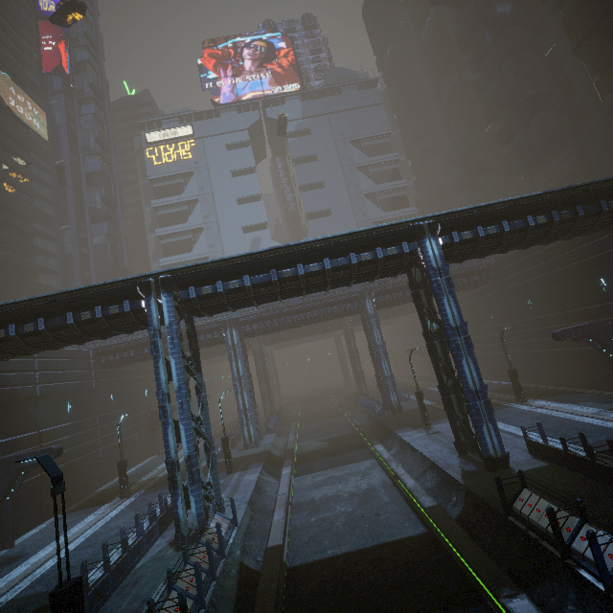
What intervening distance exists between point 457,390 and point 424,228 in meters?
8.83

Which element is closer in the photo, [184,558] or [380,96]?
[184,558]

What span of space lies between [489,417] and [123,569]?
16361 mm

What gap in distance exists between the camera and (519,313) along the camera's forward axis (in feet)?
92.6

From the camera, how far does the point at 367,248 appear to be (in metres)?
15.4

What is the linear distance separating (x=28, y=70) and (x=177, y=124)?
2306 cm

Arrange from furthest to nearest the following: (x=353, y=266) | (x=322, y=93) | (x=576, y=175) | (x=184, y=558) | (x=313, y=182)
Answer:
(x=322, y=93), (x=313, y=182), (x=576, y=175), (x=353, y=266), (x=184, y=558)

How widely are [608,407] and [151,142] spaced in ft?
247

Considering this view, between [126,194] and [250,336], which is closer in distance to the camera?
[250,336]

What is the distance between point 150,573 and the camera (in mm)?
11773

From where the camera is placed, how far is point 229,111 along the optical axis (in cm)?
6284

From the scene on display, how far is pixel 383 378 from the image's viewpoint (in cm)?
2881

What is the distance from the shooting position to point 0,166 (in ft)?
139

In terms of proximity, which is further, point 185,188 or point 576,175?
point 185,188

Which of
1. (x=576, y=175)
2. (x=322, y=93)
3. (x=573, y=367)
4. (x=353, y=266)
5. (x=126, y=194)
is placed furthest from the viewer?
(x=126, y=194)

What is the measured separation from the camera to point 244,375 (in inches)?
1131

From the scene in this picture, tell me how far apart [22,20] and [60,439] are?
234ft

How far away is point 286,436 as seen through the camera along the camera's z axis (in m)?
33.9

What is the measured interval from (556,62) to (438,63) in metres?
25.3

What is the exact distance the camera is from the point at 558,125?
3416 centimetres

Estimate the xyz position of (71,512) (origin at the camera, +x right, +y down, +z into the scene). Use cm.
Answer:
(-1625, 1427, 2119)

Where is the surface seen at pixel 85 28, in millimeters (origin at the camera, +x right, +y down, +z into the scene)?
(-43466, -54781, 60344)

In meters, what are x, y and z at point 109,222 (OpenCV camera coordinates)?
(-35.16, -14.97, 54.75)
